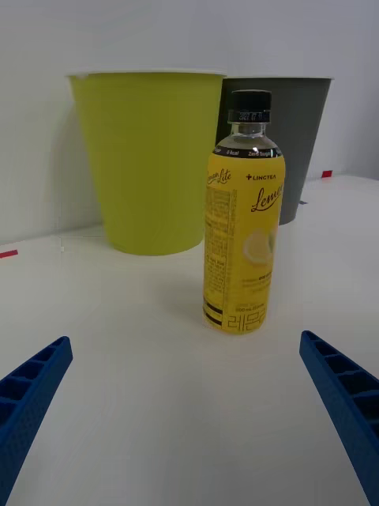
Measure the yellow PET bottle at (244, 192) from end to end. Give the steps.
Physical size ≈ 20.3 cm
Edge pixels: (235, 334), (252, 90)
Size in the image = sqrt((252 - 235)^2 + (334 - 90)^2) = 245 px
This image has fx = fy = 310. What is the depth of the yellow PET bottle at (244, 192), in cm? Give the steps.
Depth = focal length * physical size / size in the image = 310 * 20.3 / 245 = 25.7 cm
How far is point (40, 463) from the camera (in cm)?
18.8
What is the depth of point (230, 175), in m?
0.228
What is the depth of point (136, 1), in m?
0.446
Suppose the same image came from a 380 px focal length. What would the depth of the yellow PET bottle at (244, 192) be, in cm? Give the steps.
Depth = focal length * physical size / size in the image = 380 * 20.3 / 245 = 31.5 cm
